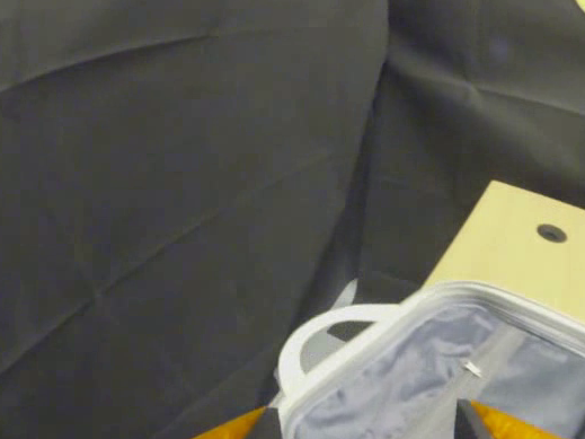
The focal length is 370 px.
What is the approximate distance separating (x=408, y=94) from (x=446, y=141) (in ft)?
0.70

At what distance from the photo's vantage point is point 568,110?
2.303 feet

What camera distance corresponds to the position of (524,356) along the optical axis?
0.28 m

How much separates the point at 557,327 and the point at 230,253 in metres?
0.72

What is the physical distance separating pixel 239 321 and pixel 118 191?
536mm

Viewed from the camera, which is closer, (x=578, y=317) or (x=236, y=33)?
(x=578, y=317)

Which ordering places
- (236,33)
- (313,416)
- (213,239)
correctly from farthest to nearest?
(213,239) → (236,33) → (313,416)

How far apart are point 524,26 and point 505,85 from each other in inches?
8.47

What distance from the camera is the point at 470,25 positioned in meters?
0.80

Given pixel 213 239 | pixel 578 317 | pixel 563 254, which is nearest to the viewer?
pixel 578 317

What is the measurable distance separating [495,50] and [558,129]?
1.006 ft

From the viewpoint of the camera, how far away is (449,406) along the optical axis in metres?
0.25

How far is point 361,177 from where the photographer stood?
1.23 meters

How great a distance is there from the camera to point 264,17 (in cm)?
68.9

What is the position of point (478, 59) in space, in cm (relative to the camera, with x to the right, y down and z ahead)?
(49.2, -53.8, 83.4)

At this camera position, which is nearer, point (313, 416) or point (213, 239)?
point (313, 416)

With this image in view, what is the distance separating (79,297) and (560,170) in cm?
118.0

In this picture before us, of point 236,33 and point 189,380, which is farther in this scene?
point 189,380

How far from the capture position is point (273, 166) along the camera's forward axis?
0.89 m

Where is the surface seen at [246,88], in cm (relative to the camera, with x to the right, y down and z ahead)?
(-11.2, -32.4, 74.3)

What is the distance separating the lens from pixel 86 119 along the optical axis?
510 millimetres

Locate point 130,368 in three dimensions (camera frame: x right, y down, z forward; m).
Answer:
(-0.380, 0.354, 0.684)

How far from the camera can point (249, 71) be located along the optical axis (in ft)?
2.39
